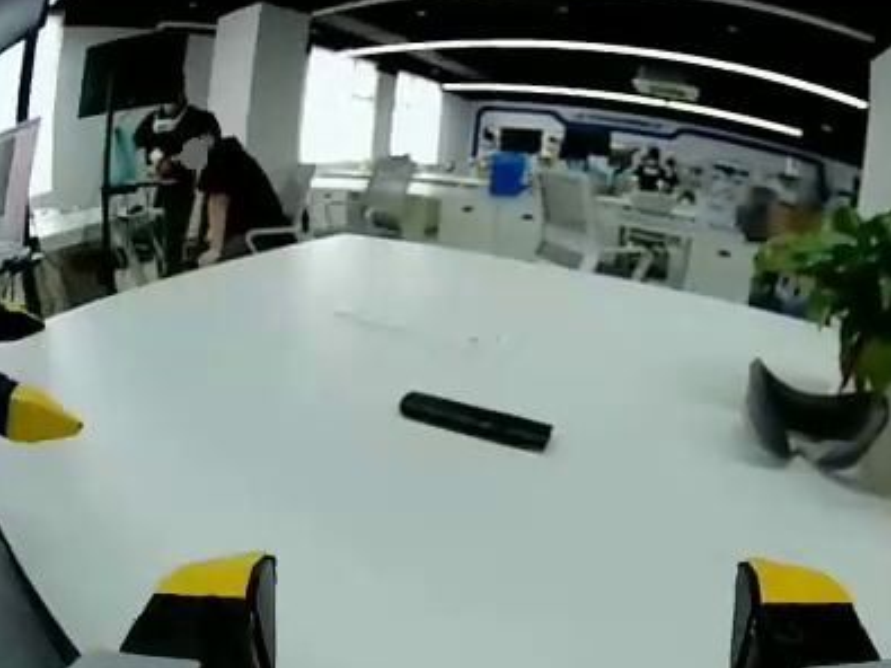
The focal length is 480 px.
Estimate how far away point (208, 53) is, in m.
3.53
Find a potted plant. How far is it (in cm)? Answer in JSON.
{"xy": [885, 296], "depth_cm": 35.0}
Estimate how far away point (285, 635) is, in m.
0.21
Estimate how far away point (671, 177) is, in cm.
471.1
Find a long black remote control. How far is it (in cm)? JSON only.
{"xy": [474, 420], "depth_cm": 44.8}
